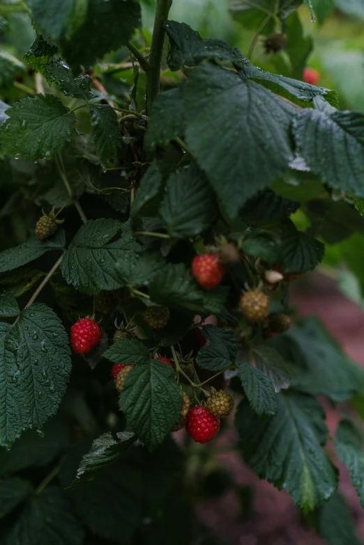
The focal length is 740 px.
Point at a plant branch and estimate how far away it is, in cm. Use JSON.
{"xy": [44, 282], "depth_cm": 45.5}
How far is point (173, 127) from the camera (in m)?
0.372
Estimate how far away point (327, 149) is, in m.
0.382
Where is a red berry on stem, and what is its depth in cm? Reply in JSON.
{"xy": [85, 335], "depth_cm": 42.7}
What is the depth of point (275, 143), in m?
0.367
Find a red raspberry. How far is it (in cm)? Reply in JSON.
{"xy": [201, 424], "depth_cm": 41.2}
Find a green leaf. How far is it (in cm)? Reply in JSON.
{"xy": [236, 135], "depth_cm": 36.1}
